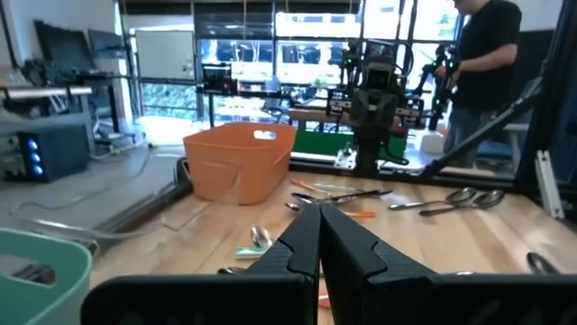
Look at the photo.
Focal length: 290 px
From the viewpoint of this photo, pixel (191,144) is 54 centimeters away.
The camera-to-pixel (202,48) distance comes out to 413 centimeters.
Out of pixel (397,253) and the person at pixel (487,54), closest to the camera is pixel (397,253).
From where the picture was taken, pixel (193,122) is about 435 centimeters away.
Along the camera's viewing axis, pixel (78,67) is 365 centimeters out.
